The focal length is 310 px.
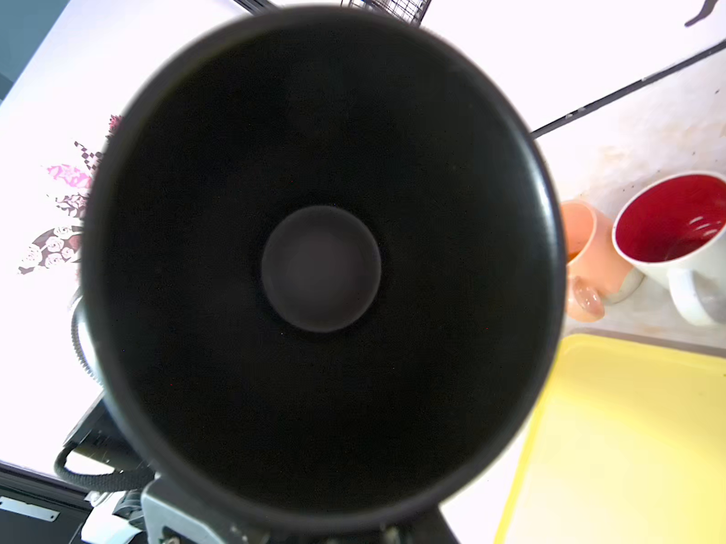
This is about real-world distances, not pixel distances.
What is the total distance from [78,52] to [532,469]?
101.3cm

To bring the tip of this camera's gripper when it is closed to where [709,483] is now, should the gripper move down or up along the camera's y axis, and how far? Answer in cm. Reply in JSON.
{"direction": "down", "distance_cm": 10.0}

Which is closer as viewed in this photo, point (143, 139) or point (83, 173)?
point (143, 139)

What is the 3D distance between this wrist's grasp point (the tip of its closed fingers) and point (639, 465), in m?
0.321

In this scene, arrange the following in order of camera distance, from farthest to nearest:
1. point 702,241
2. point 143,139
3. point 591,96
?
1. point 591,96
2. point 702,241
3. point 143,139

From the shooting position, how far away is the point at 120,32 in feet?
1.994

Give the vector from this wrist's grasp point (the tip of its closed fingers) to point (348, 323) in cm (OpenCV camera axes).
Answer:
(-0.5, -2.3, 5.0)

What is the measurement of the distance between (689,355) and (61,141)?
98.8 cm

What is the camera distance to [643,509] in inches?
10.35

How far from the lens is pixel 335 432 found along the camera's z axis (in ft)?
0.273

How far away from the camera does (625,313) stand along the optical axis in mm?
337

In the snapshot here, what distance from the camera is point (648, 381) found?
29.2 cm

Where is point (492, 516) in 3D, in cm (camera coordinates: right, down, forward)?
(15.3, 27.1, 37.6)

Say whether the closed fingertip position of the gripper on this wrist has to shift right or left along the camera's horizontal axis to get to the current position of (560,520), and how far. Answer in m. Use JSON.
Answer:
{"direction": "right", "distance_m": 0.195}

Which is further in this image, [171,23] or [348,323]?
[171,23]

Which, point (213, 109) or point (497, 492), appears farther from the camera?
point (497, 492)

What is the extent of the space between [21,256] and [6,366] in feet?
0.648

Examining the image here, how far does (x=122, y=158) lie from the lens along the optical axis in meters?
0.051

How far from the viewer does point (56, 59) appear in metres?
0.580

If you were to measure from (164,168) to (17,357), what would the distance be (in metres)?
0.834

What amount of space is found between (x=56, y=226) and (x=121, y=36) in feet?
1.281

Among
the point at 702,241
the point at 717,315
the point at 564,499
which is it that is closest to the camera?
the point at 717,315

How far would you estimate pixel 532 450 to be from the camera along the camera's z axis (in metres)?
0.362

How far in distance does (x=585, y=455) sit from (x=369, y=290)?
319mm

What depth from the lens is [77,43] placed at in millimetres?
588

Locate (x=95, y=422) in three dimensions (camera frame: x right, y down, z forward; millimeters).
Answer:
(-177, 93, 203)

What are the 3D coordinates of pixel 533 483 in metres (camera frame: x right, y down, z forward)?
(0.187, 0.217, 0.346)
